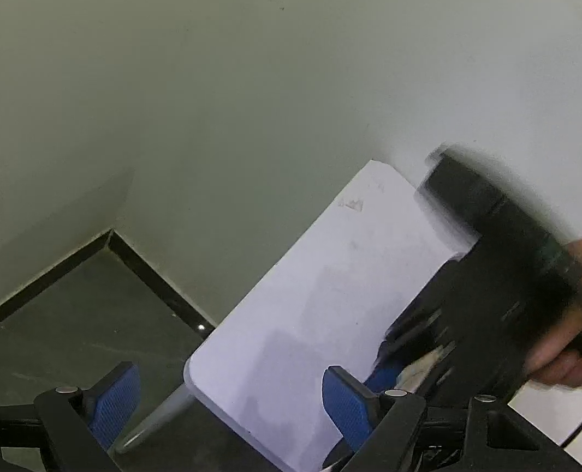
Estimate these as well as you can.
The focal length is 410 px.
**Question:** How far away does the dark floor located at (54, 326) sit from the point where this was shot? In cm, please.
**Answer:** The camera is 93 cm from the dark floor located at (54, 326).

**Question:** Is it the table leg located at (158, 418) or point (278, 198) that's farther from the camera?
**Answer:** I think point (278, 198).

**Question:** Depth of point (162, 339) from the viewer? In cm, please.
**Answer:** About 108 cm from the camera.

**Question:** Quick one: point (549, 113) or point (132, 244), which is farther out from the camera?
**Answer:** I'd go with point (132, 244).

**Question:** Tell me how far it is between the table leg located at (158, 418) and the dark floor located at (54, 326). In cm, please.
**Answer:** I get 55 cm.

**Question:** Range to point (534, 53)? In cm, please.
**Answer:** 47 cm.

